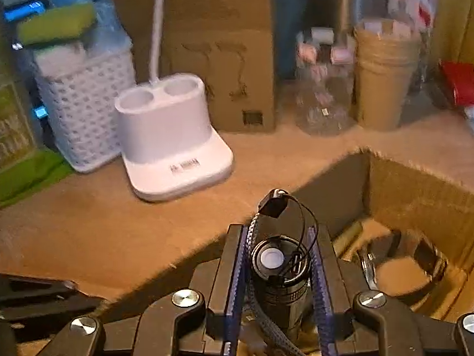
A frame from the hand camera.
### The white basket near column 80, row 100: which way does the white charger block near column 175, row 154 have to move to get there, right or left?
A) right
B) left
B)

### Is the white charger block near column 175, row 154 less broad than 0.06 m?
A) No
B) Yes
A)

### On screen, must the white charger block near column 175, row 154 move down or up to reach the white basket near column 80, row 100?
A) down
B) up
B)

